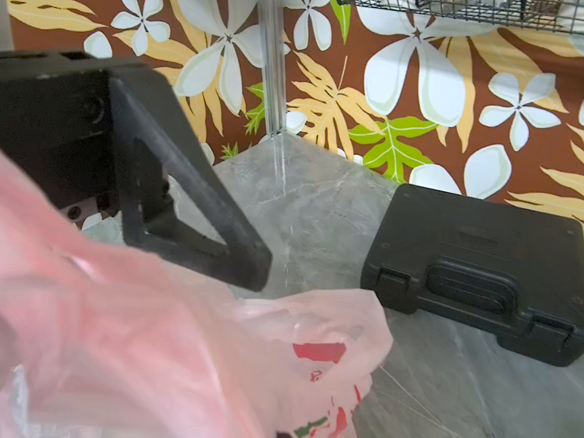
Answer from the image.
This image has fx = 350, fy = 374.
Of the spot at 540,259 and the spot at 499,112, the camera is farther from the spot at 499,112.
The distance from the camera to the spot at 507,110 is 51.6 centimetres.
In camera coordinates, the spot at 482,406 has a depth of 35.7 centimetres.
Of the spot at 452,98 and the spot at 360,106, the one with the larger depth is the spot at 360,106.
The camera is separated from the spot at 387,94 by 64.3 centimetres.
